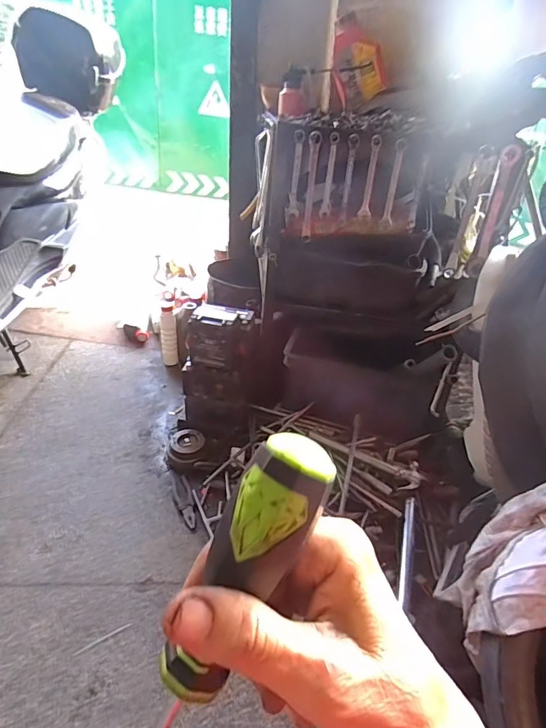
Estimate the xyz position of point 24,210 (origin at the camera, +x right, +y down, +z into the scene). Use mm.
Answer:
(-852, -527, 1497)

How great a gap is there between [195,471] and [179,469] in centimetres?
4.9

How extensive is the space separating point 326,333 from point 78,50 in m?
1.635

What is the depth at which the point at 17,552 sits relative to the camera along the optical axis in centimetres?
89.8

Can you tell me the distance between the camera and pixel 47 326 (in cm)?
170.8

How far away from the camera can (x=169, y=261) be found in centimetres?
221.1

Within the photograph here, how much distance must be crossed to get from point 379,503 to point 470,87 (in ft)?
3.303

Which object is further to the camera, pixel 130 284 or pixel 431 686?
pixel 130 284

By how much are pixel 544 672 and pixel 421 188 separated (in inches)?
36.99

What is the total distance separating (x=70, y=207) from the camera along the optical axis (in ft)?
5.521

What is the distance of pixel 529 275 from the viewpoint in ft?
2.373

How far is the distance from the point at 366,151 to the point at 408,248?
0.765ft

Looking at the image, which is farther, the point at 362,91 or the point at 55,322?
the point at 55,322

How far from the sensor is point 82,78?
1838mm

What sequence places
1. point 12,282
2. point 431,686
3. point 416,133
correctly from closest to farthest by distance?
1. point 431,686
2. point 416,133
3. point 12,282

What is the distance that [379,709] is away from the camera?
0.504ft

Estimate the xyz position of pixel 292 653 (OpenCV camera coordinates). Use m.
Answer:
(0.007, 0.098, 0.148)

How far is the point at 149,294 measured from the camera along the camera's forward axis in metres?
1.954

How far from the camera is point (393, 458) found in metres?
1.145

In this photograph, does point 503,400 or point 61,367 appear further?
point 61,367

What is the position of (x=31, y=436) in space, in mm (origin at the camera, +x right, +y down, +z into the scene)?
(-654, 195, 1182)

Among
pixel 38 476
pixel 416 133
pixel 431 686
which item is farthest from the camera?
pixel 38 476

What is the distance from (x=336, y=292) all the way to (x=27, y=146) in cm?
127.8
